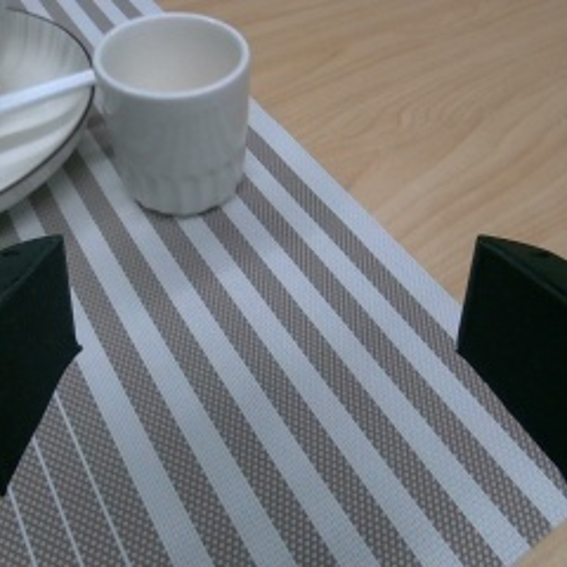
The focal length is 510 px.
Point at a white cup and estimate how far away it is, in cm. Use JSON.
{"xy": [171, 60], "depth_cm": 23.9}
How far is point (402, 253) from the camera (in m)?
0.235
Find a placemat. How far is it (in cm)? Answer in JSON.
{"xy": [275, 431], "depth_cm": 18.8}
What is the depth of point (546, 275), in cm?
8.2
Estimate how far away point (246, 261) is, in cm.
23.3
